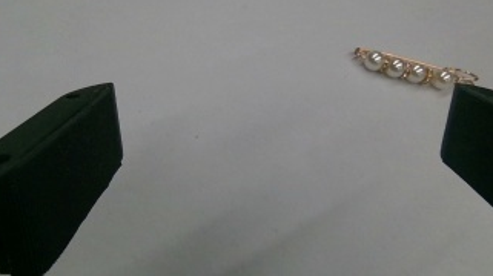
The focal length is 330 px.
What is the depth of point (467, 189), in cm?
15.8
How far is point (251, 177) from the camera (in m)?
0.142
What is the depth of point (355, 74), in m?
0.193
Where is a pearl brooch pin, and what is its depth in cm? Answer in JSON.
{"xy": [421, 72], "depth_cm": 19.9}
